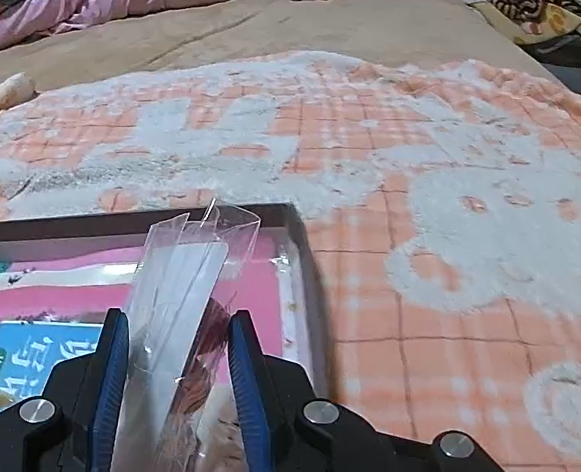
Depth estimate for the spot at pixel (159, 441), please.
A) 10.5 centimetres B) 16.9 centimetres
A) 10.5 centimetres

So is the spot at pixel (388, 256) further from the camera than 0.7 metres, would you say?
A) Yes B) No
B) No

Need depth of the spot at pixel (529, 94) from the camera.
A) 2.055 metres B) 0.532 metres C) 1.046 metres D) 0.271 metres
B) 0.532 metres

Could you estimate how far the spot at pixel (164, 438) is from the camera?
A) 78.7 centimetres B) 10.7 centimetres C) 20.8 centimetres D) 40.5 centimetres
B) 10.7 centimetres

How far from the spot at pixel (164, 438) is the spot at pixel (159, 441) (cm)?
0.2 centimetres.

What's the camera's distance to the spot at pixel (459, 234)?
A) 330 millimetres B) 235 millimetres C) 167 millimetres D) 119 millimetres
A) 330 millimetres

